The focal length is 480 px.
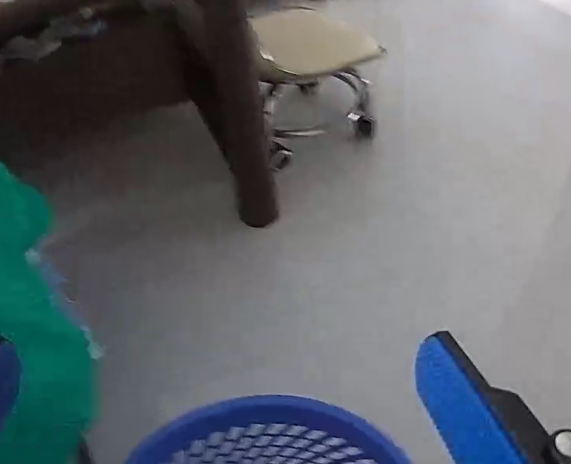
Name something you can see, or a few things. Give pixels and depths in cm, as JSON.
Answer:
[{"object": "blue basket", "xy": [380, 444], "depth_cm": 34.5}]

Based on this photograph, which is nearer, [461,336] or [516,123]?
[461,336]

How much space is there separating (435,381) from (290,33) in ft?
3.07

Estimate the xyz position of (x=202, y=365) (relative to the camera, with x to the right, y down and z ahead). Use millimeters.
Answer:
(-116, 194, 671)

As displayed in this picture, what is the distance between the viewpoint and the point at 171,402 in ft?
2.06

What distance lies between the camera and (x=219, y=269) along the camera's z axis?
0.79 m

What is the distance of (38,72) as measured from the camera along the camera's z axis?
2.604 ft

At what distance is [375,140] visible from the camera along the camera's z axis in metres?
1.03

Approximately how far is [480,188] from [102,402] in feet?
2.60

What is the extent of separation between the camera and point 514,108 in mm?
1134

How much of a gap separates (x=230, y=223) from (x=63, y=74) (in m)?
0.44

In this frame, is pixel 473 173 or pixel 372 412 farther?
pixel 473 173

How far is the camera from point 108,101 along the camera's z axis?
2.946 feet

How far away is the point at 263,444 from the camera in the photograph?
0.43 meters

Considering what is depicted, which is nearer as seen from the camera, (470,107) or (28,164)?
(28,164)

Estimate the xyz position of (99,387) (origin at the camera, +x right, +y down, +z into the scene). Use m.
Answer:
(-0.265, 0.231, 0.640)

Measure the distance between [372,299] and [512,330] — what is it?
0.24 metres

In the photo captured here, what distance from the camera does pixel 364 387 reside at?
64.4 cm
